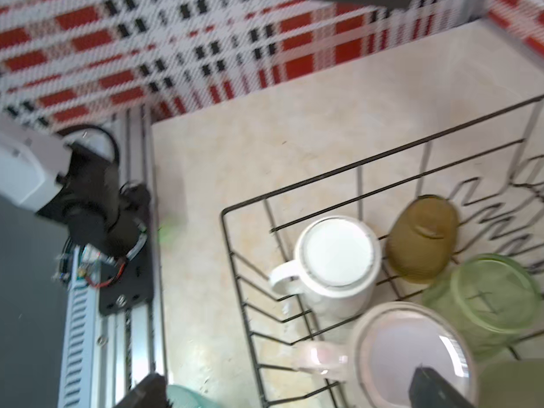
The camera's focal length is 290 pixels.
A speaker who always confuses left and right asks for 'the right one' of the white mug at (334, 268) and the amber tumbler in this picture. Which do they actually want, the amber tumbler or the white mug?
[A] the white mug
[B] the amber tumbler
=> A
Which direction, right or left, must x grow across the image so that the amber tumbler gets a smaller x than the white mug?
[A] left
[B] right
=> A
